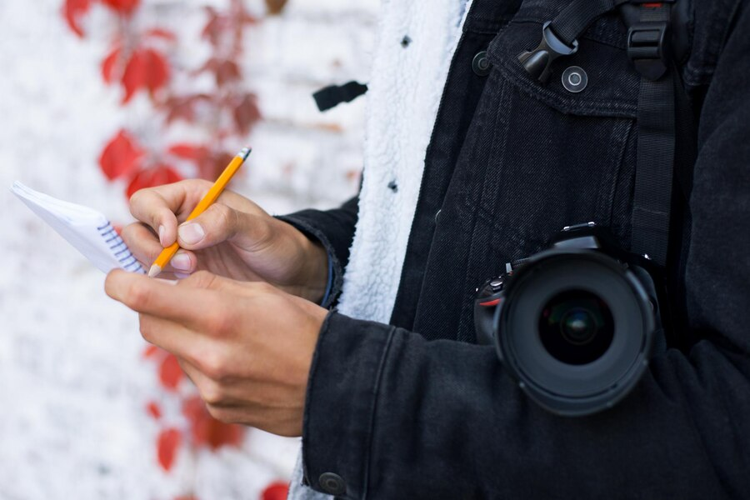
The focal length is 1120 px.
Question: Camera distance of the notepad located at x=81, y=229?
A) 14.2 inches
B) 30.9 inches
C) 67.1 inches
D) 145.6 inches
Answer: B)

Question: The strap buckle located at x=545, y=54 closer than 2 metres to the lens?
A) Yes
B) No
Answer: A)

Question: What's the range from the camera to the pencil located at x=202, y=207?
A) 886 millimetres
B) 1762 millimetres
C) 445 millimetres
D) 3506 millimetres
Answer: A)

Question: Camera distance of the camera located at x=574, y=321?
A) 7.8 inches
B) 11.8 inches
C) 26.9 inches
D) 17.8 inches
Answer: C)

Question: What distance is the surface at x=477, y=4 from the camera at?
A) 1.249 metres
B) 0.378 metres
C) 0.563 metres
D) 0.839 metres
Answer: D)

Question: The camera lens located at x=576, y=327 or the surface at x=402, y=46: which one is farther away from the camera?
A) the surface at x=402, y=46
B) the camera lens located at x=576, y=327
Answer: A)

